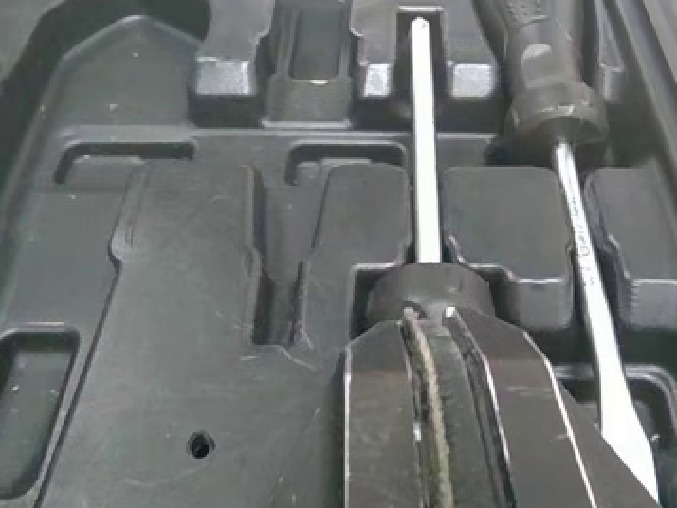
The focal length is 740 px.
Where along the depth axis is the slim screwdriver at pixel x=421, y=143, counting from the camera?
a. 14.8 centimetres
b. 22.3 centimetres
a.
please estimate depth for pixel x=285, y=334
a. 7.0 centimetres
b. 12.8 centimetres
b.
Estimate the distance that separates the slim screwdriver at pixel x=421, y=143 and pixel x=80, y=0.
a. 5.0 centimetres
b. 10.0 centimetres
b.
Tell me the distance from the viewpoint to pixel x=61, y=209.
a. 31.0 centimetres
b. 15.4 centimetres
c. 62.3 centimetres
d. 7.6 centimetres
b.
How far away does pixel x=203, y=471 sit from the point where this was shot?
a. 21.7 centimetres
b. 91.3 centimetres
c. 10.6 centimetres
d. 44.5 centimetres
c.
Is pixel x=82, y=330 farther from the camera than pixel x=315, y=118?
a. Yes
b. No
b.
what is distance of pixel x=80, y=0 to the camera
a. 5.4 centimetres
b. 10.1 centimetres
c. 18.9 centimetres
d. 2.9 centimetres
c.
